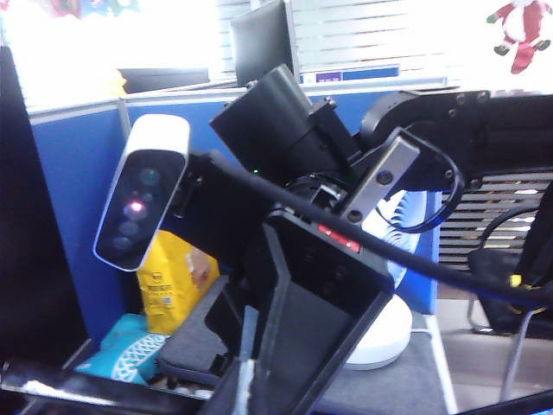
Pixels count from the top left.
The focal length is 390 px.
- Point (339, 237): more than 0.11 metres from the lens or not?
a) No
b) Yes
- b
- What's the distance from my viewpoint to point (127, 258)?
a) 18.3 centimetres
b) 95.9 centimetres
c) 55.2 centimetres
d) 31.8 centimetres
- a
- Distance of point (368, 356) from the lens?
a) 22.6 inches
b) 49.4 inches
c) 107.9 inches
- a
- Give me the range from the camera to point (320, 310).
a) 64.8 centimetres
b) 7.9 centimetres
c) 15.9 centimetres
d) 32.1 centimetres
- c
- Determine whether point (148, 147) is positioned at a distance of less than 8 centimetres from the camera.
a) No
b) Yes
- a
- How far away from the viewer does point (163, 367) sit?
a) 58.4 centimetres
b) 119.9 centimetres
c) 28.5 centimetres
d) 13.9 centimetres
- a
